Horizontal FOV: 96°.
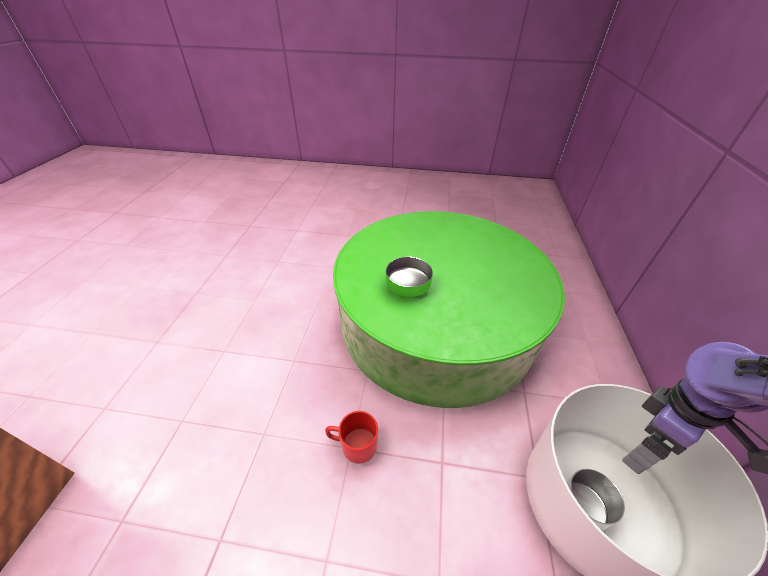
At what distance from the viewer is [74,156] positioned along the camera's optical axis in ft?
6.799

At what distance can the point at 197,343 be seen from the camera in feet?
3.472

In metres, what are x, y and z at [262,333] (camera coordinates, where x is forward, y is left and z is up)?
(1.090, 0.385, -0.144)

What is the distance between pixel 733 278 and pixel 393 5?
1.604 metres

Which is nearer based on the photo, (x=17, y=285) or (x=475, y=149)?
(x=17, y=285)

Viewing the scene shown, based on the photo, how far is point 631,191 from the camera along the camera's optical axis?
115.4 cm

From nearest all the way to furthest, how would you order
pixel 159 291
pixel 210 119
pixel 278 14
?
1. pixel 159 291
2. pixel 278 14
3. pixel 210 119

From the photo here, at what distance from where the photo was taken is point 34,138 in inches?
76.03

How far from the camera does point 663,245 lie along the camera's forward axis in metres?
0.970

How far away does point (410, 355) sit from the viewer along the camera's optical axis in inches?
30.33

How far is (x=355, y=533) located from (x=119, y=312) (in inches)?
40.47

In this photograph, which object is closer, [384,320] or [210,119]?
[384,320]

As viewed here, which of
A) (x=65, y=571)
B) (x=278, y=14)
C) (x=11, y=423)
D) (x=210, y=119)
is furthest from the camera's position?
(x=210, y=119)

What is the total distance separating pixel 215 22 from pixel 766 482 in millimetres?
2443

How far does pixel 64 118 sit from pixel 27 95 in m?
0.201

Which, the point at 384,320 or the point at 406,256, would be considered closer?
the point at 384,320

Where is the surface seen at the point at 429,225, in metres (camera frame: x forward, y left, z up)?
(1.158, -0.153, 0.211)

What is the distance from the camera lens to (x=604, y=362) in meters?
1.022

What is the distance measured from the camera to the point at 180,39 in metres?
1.719

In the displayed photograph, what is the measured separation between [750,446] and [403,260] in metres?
0.724

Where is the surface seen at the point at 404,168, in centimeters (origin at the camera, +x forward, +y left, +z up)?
(199.5, -11.9, 69.4)

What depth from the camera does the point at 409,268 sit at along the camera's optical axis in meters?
0.978

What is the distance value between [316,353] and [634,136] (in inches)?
50.53
